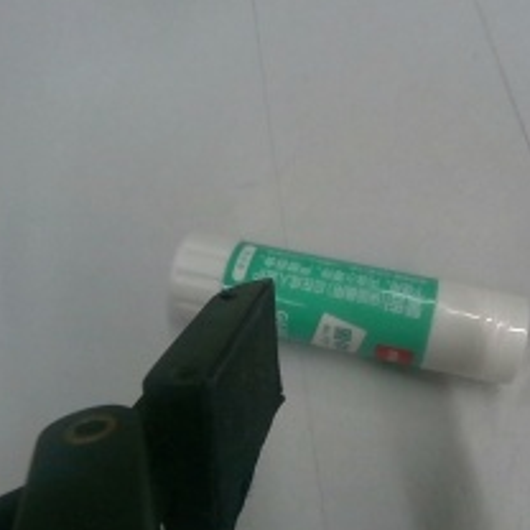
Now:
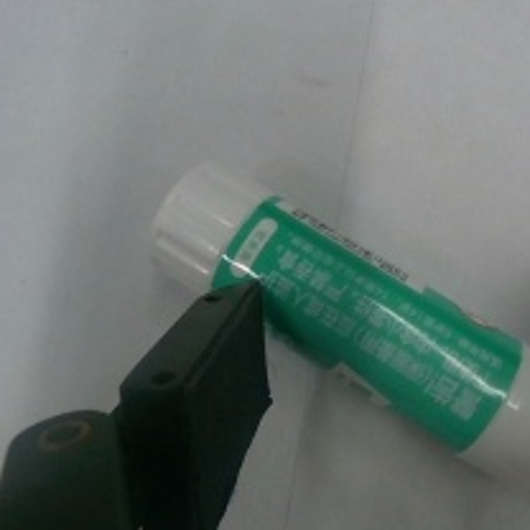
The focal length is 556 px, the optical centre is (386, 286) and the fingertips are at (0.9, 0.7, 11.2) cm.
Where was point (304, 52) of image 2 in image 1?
[234, 166]
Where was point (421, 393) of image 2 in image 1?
[383, 311]
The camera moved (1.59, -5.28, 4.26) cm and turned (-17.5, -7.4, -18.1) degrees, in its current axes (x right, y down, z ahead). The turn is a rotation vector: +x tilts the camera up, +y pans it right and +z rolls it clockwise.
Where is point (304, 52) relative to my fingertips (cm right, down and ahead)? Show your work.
Match in image 1: (234, 166)
Lens distortion: small
With the camera's turn undone = (234, 166) rotated by (17.5, 7.4, 18.1) degrees = (371, -60)
Parallax in y = -60 - 52 = -112 px
Pixels from centre = -60 - 286 = -346 px
Depth = (focal length * move down - pixels from centre * move ahead) / parallax = (556 * (-5.28) - (-346) * 4.26) / (-112) = (-2935.68 - (-1473.96)) / (-112) = -1461.72 / (-112) = 13.1 cm
Right of the camera = (x - centre x) * depth / focal length = (304 - 386) * 13.1 / 556 = -1.9 cm
Down from the camera = (y - centre y) * depth / focal length = (52 - 286) * 13.1 / 556 = -5.5 cm
Offset = (right, down, depth) - fingertips = (-1.9, -5.5, 13.1) - (0.9, 0.7, 11.2) = (-2.8, -6.2, 1.9) cm
Would closing now pinch that exact spot? no
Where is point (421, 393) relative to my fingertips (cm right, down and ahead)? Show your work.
Match in image 1: (383, 311)
Lens distortion: small
With the camera's turn undone = (383, 311) rotated by (17.5, 7.4, 18.1) degrees = (475, 149)
Parallax in y = 149 - 393 = -244 px
Pixels from centre = 149 - 286 = -137 px
Depth = (focal length * move down - pixels from centre * move ahead) / parallax = (556 * (-5.28) - (-137) * 4.26) / (-244) = (-2935.68 - (-583.62)) / (-244) = -2352.06 / (-244) = 9.6 cm
Right of the camera = (x - centre x) * depth / focal length = (421 - 386) * 9.6 / 556 = 0.6 cm
Down from the camera = (y - centre y) * depth / focal length = (393 - 286) * 9.6 / 556 = 1.8 cm
Offset = (right, down, depth) - fingertips = (0.6, 1.8, 9.6) - (0.9, 0.7, 11.2) = (-0.3, 1.1, -1.6) cm
Would closing now pinch that exact spot? yes
